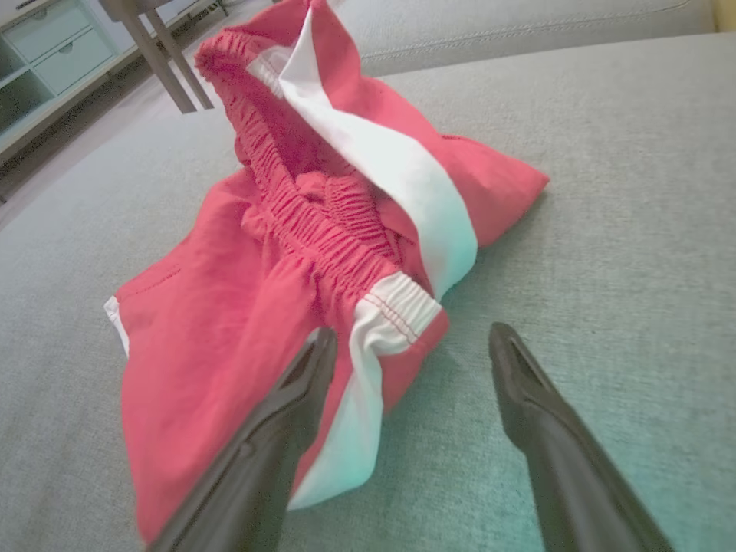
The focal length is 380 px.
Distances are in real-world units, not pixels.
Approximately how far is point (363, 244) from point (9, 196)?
7.553 feet

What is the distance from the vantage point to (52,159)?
1936 millimetres

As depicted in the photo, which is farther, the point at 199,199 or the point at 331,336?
the point at 199,199

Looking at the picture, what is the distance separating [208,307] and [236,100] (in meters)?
0.105

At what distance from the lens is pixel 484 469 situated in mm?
124

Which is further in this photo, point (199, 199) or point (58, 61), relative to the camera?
point (58, 61)

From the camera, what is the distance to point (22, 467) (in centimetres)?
21.3

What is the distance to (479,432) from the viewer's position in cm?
13.1

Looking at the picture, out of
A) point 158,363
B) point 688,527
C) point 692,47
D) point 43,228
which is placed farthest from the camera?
point 43,228

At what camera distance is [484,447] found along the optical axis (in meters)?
0.128

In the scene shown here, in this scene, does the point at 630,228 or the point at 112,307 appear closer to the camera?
the point at 630,228

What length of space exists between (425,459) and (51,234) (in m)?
0.409

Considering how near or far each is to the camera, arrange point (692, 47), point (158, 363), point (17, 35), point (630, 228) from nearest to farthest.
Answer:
point (158, 363)
point (630, 228)
point (692, 47)
point (17, 35)

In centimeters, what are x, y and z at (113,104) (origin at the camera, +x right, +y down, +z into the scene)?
(-136.5, -92.1, 220.8)

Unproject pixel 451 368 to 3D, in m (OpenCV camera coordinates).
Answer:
(0.034, 0.038, 0.149)

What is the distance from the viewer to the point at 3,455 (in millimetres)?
225

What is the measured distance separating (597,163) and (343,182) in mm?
133

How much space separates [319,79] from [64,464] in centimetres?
23.6

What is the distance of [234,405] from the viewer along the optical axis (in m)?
0.116

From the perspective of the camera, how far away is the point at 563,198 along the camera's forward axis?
0.593 feet

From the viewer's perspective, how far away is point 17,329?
29.1 cm

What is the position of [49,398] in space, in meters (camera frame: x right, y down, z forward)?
(-0.190, 0.073, 0.233)

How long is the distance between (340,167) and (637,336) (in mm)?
137
